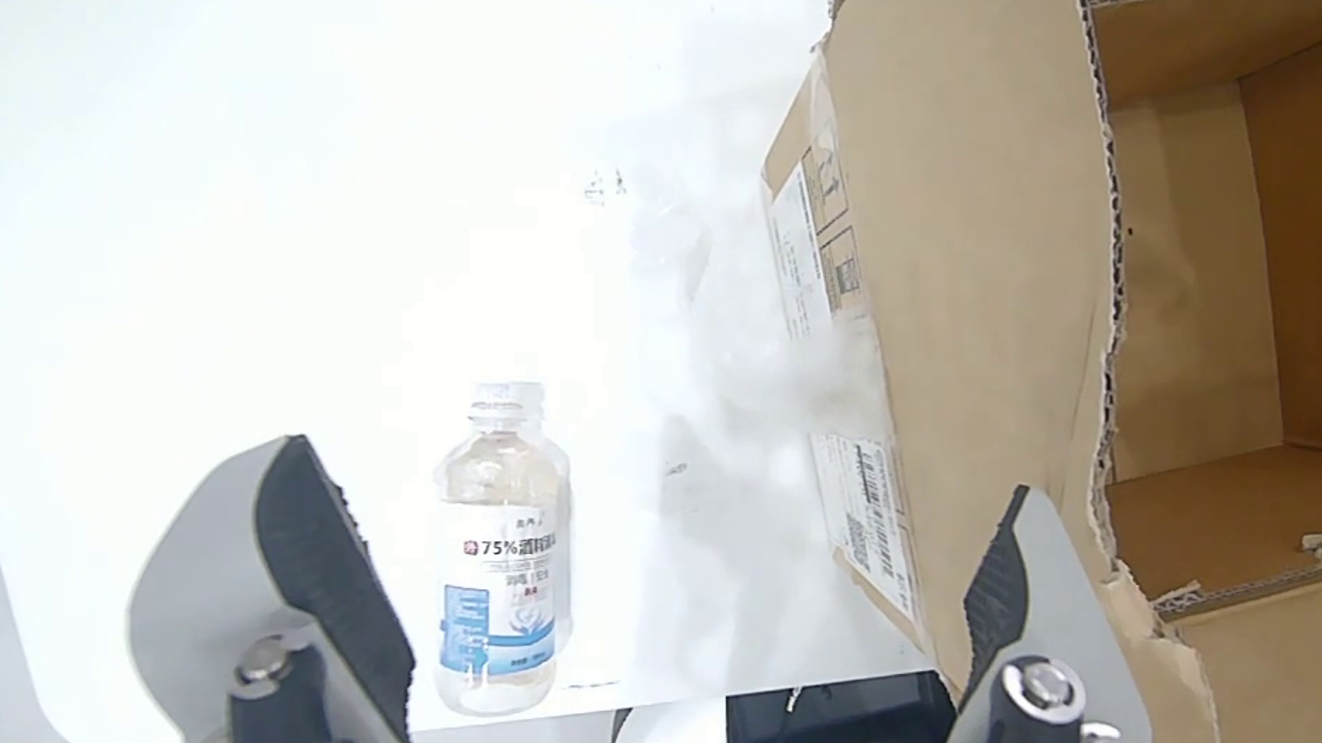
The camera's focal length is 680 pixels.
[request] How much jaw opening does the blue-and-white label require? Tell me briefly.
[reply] Just about 5.7 cm.
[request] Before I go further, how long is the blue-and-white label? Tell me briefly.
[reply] Probably 9.0 cm.
